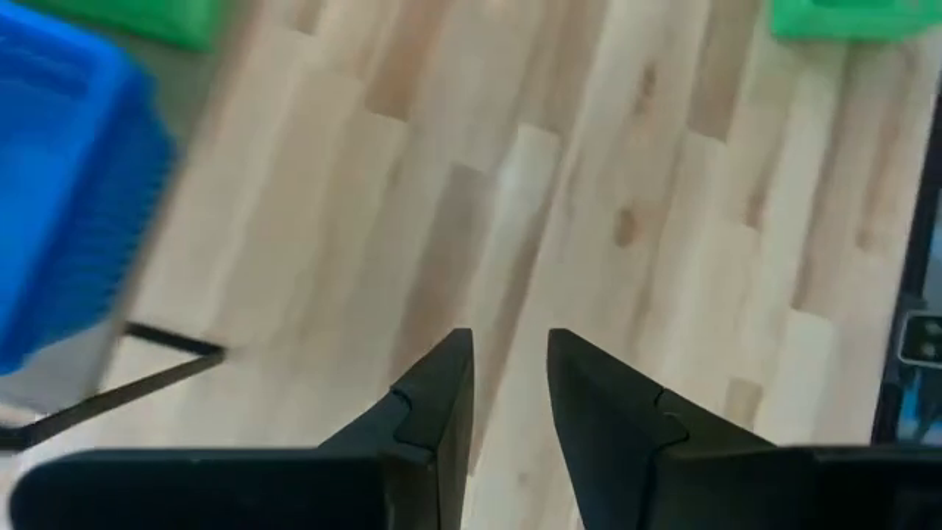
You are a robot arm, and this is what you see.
### How far must the arm move sideways so the gripper is aligned with the green basket seen at (178, 21)? Reply in plain English.
222 millimetres left.

### Which way must you shift to be aligned with the blue basket seen at (86, 149): left or right? Reply in plain English.
I'd say left.

### Distance from the jaw tips to the blue basket seen at (86, 149) along the approach axis? Reply in plain English.
Something like 59 millimetres.

### find the forward offset of the green basket seen at (178, 21) from the fingertips along the gripper's axis
Reply in plain English.
Approximately 280 millimetres.

